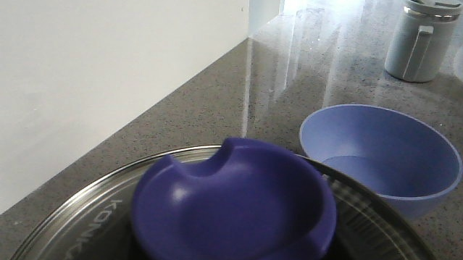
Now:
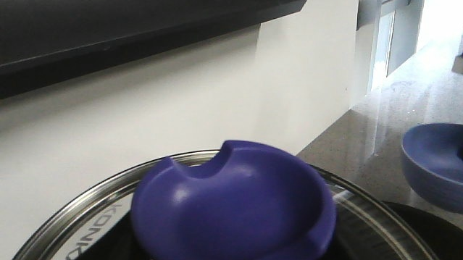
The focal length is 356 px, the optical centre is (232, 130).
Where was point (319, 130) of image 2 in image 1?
[207, 60]
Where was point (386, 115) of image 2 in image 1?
[288, 45]
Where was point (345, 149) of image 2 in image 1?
[235, 84]
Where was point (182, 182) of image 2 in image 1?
moved
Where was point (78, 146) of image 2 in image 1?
out of view
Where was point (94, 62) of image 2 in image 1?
out of view
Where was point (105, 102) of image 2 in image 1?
out of view
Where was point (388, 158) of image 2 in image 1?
[284, 95]
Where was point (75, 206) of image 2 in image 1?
moved
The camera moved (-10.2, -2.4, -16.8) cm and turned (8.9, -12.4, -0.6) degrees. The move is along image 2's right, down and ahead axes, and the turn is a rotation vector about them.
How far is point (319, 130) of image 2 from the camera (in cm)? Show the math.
Match in image 1: (207, 60)
Lens distortion: small
Without the rotation = (207, 60) rotated by (-8.9, 12.4, 0.6) degrees = (285, 116)
Shift in x = 285 - 319 = -34 px
Pixels from centre = 285 - 232 = 53 px
Depth = (focal length * move right - pixels from centre * move ahead) / shift = (356 * (-10.2) - 53 * (-16.8)) / (-34) = (-3631.2 - (-890.4)) / (-34) = -2740.8 / (-34) = 80.6 cm
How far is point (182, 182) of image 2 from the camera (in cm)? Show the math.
Match in image 1: it moved, so can't triangulate
Estimated depth: about 12.1 cm
